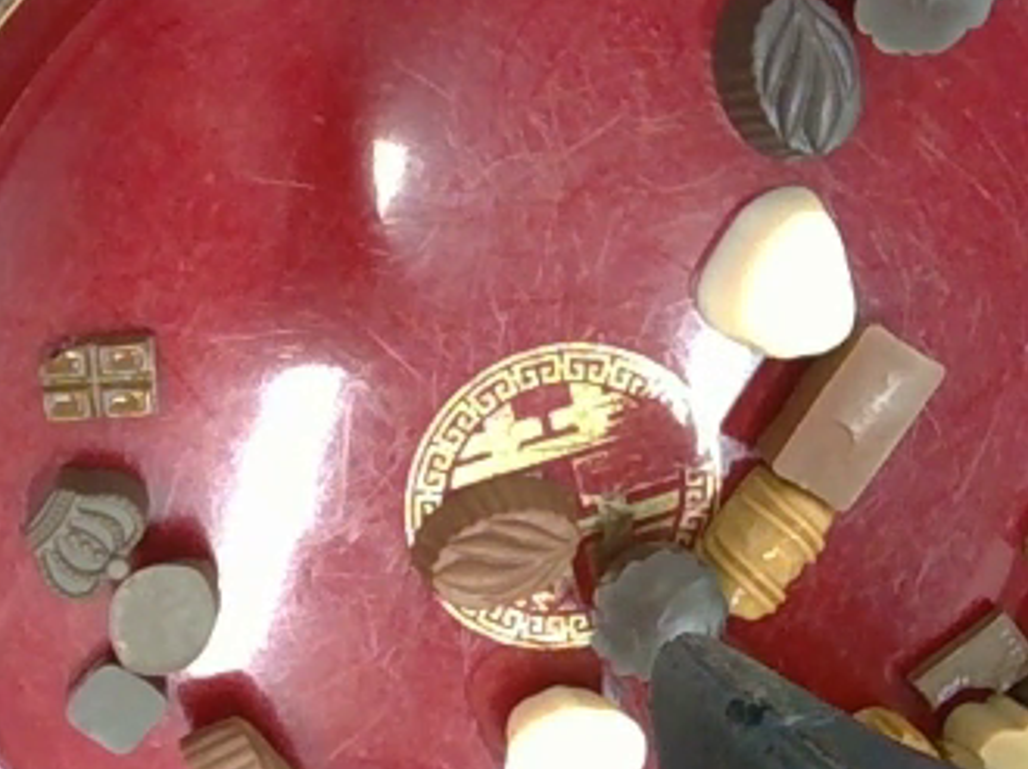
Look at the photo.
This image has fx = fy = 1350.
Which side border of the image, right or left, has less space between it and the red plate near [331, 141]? left
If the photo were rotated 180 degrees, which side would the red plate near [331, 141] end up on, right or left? right
